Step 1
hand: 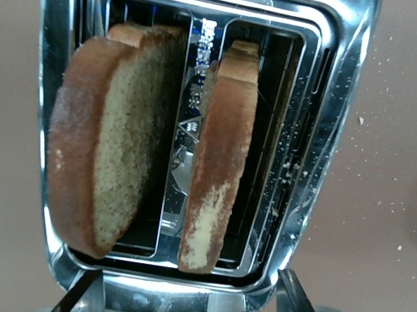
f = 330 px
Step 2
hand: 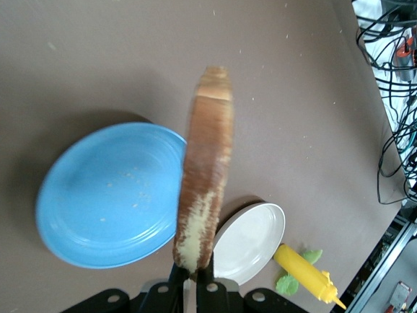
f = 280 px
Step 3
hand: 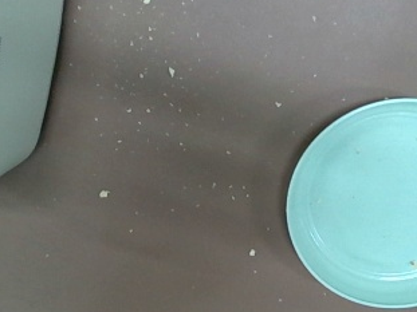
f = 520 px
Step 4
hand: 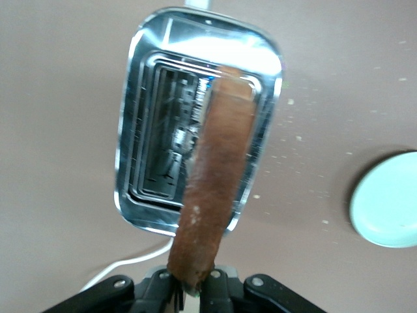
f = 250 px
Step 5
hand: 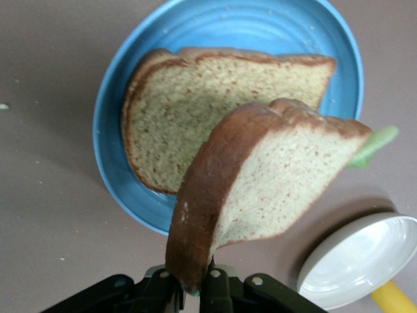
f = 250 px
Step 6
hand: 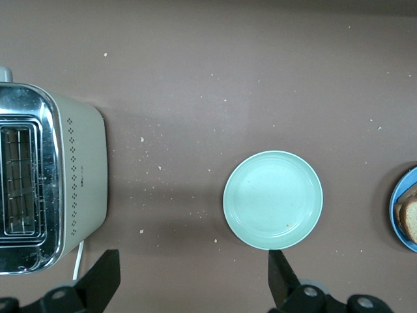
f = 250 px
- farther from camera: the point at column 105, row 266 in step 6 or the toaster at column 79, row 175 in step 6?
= toaster at column 79, row 175 in step 6
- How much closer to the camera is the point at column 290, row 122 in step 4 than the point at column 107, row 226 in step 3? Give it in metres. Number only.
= 0.074
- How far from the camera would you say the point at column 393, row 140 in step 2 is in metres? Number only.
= 0.831
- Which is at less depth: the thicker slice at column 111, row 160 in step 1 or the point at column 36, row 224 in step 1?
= thicker slice at column 111, row 160 in step 1
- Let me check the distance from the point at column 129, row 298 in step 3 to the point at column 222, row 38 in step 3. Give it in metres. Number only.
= 0.274
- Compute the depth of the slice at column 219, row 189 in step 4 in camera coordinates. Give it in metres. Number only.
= 0.086
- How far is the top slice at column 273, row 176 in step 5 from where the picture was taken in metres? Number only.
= 0.111
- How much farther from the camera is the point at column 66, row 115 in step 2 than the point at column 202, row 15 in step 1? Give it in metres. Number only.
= 0.147
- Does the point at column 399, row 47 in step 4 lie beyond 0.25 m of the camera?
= Yep.
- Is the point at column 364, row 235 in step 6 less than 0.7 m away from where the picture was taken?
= Yep.
